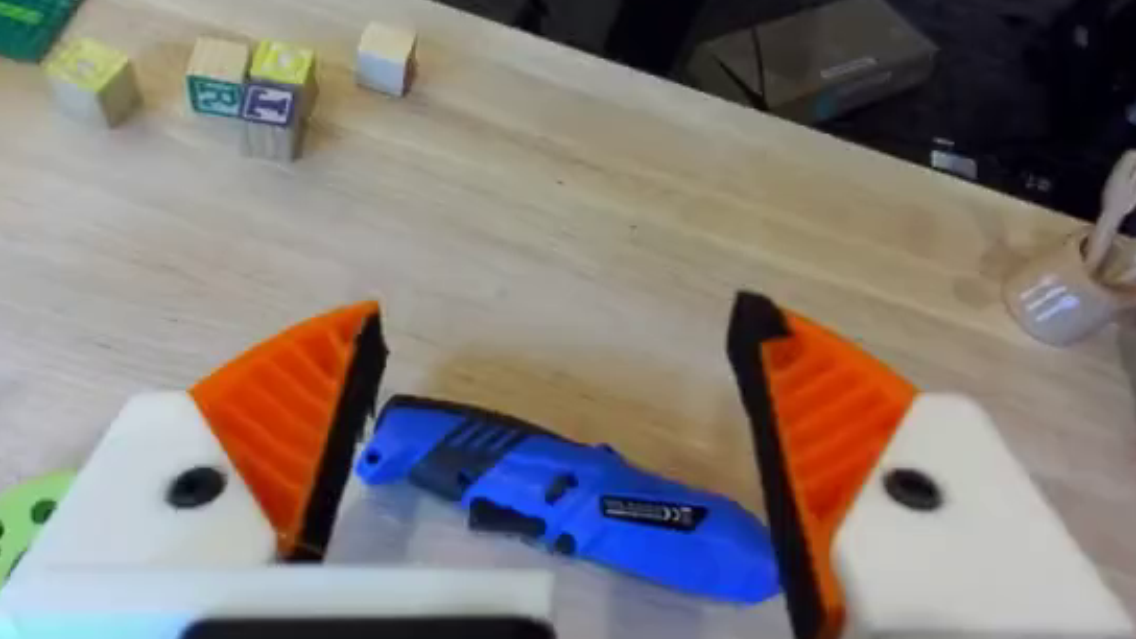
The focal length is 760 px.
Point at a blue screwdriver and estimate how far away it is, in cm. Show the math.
Location: (571, 502)
Opposite edges: (560, 553), (595, 446)
Apparent size = sqrt((595 - 560)^2 + (553 - 446)^2) = 113 px
True size ≈ 4.9 cm
Depth = focal length * true size / apparent size = 760 * 4.9 / 113 = 33.0 cm
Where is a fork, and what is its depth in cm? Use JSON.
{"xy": [1126, 188], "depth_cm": 45.0}
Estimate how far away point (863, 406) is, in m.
0.145
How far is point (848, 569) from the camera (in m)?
0.108
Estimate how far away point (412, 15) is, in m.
0.510
